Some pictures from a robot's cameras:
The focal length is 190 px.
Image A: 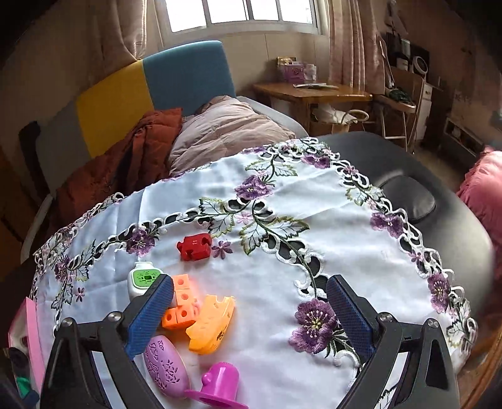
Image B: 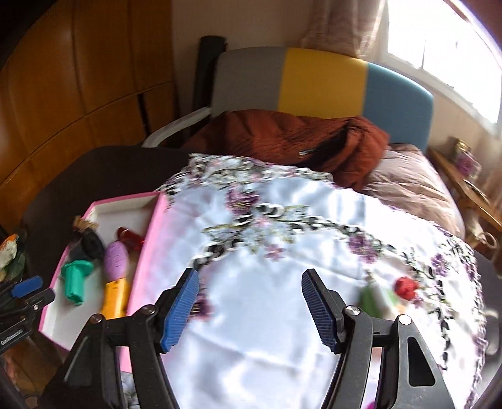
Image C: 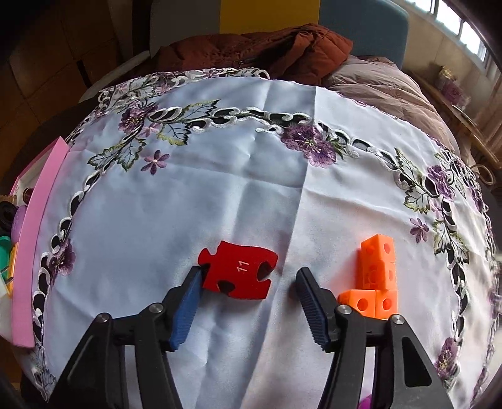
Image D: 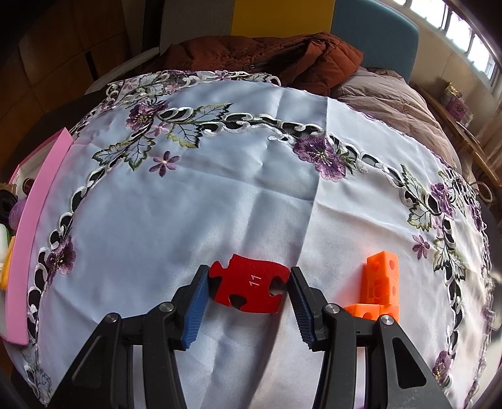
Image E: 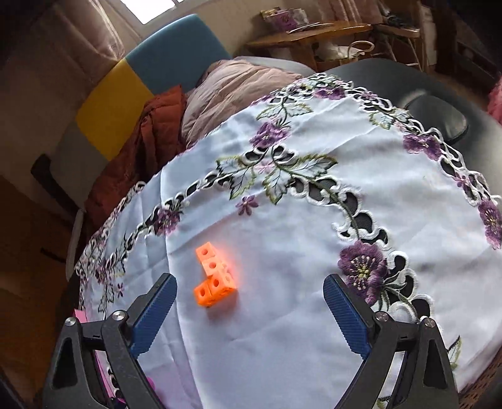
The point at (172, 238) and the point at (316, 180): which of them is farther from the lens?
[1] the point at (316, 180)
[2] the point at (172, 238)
2
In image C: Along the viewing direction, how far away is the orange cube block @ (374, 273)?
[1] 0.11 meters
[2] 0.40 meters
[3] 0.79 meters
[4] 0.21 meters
1
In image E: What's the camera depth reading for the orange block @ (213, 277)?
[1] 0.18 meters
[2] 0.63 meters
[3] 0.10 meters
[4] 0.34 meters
1
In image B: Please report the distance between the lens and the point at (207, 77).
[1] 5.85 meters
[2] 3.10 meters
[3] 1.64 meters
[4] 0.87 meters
4
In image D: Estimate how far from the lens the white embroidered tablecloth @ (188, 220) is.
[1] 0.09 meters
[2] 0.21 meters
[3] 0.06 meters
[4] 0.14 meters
4
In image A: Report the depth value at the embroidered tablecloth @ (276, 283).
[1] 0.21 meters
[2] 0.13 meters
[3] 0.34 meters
1
